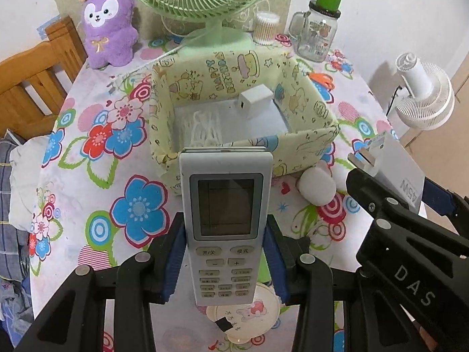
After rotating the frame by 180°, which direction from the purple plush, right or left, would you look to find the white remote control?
left

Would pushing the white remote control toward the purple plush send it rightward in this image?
no

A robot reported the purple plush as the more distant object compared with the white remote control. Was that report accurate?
yes

